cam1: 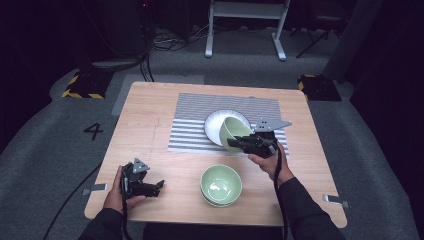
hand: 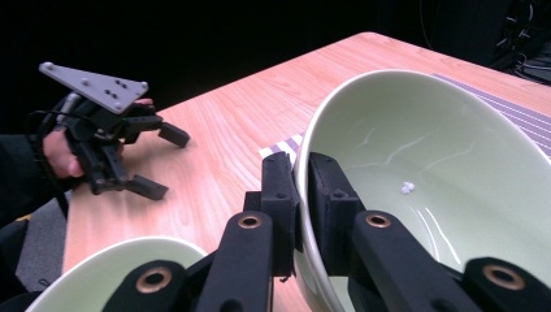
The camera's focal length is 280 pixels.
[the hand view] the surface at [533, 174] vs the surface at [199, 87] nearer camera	the surface at [533, 174]
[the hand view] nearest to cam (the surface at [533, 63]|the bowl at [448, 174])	the bowl at [448, 174]
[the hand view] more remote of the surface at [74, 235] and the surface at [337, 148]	the surface at [74, 235]
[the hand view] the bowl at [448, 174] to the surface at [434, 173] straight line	0.7 cm
